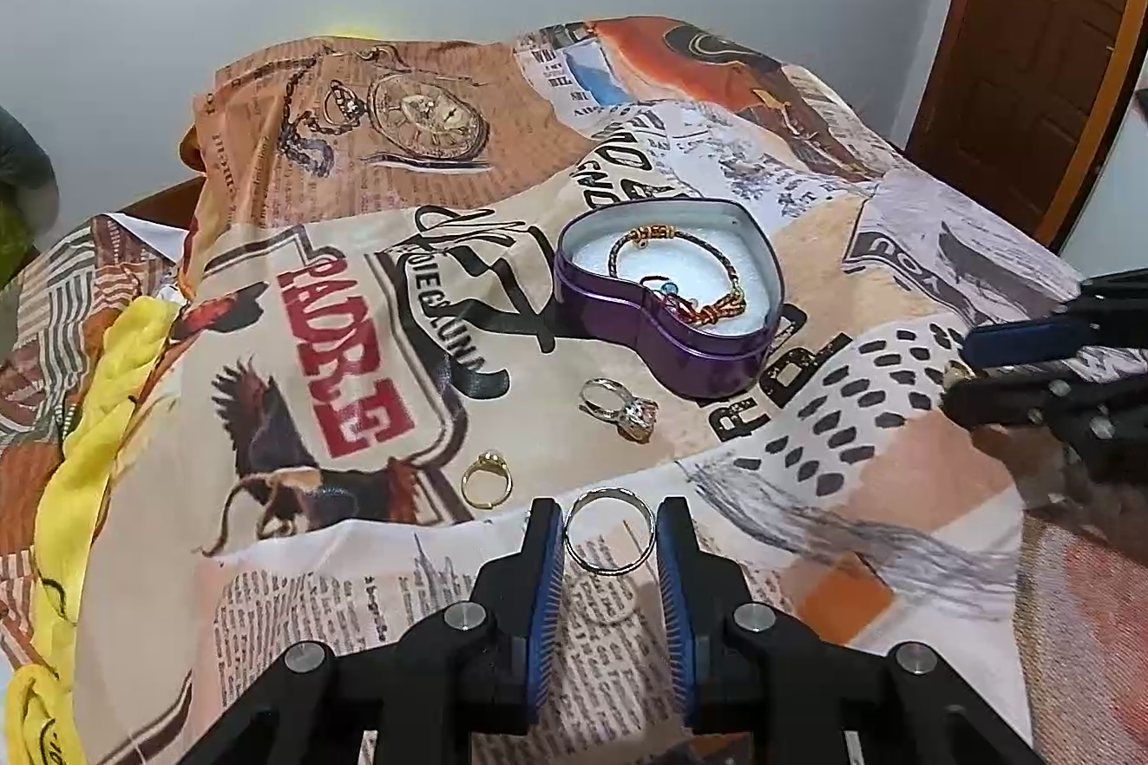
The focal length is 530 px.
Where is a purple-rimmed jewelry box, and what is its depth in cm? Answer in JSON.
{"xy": [699, 365], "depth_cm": 20.5}
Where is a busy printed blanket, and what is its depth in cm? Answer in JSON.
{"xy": [367, 334], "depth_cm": 21.2}
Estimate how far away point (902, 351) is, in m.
0.19
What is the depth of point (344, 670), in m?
0.07
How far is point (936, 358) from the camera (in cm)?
18.8
